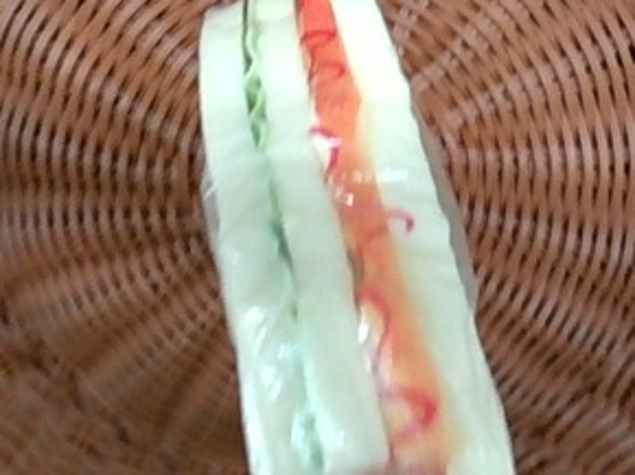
1. Of the spot at pixel (x=515, y=143) and the triangular white-bread sandwich at (x=342, y=285), which is a longer way from the camera?
the spot at pixel (x=515, y=143)
2. Using depth, how far is the spot at pixel (x=524, y=53) from the triangular white-bread sandwich at (x=342, y=285) (m)?
0.112 metres
3. Is the spot at pixel (x=368, y=434) further away from the camera than the spot at pixel (x=603, y=182)? Answer yes or no.
no
4. dist the spot at pixel (x=368, y=434) to the spot at pixel (x=585, y=163) (m)?
0.132 metres
5. Determine whether the spot at pixel (x=428, y=219) is positioned at a distance of less than 0.4 metres from the camera. Answer yes or no.
yes
6. What's the distance from my viewpoint to the spot at pixel (x=524, y=53) (m)?
0.247 metres
7. Given 0.4 metres, is the spot at pixel (x=71, y=27) nearer the camera than that? Answer yes or no.
yes
